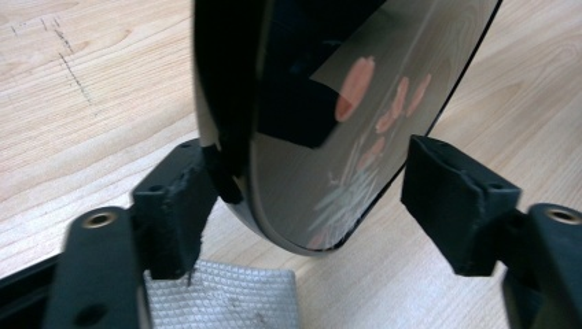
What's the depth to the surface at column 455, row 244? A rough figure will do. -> 79 millimetres
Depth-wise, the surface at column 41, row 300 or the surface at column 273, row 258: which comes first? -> The surface at column 41, row 300
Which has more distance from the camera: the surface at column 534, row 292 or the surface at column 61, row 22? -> The surface at column 61, row 22
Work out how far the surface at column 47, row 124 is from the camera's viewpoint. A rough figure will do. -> 190 millimetres
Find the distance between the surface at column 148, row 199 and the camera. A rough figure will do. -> 70 millimetres
